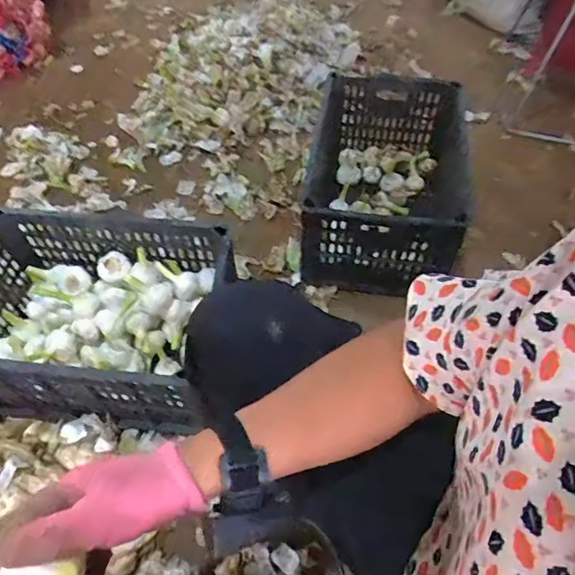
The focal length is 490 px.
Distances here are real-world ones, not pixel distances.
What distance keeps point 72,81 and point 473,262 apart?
4.031 feet

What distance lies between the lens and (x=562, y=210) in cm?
117.9

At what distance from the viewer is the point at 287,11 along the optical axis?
1.437 m

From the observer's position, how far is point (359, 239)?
0.928m

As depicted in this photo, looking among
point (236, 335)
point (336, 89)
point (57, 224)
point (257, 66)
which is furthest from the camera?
point (257, 66)

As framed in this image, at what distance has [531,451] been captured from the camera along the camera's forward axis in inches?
9.86

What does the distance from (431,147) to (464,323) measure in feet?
2.984

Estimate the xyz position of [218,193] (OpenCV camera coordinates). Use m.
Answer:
(-0.168, -0.231, 1.204)

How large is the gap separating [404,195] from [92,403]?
0.787 metres

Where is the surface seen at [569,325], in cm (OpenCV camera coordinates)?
(14.2, 1.9, 24.7)

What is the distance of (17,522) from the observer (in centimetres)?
33.0

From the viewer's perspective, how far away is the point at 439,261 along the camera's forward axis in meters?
0.933

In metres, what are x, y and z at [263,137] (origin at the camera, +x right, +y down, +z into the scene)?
(-0.064, -0.402, 1.316)

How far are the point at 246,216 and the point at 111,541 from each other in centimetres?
91.8

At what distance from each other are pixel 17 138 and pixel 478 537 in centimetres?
135.9

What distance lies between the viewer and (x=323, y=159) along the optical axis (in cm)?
124.8

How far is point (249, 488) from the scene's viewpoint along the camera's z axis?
1.244 feet

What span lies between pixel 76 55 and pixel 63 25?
160 millimetres

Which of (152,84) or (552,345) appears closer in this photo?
(552,345)

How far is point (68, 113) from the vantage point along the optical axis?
52.40 inches

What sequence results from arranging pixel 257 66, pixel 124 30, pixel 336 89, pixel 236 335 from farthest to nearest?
1. pixel 124 30
2. pixel 257 66
3. pixel 336 89
4. pixel 236 335

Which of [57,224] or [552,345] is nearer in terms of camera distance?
[552,345]

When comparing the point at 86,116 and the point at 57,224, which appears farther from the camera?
the point at 86,116
